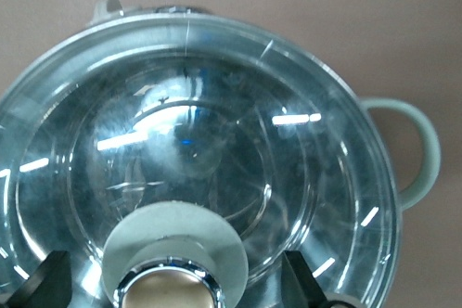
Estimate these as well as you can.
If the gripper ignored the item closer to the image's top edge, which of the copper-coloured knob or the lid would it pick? the copper-coloured knob
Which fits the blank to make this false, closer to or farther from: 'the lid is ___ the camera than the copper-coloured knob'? closer to
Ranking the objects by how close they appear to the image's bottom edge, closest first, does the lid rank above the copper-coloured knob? no
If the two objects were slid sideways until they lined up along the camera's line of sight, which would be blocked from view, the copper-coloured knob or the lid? the lid
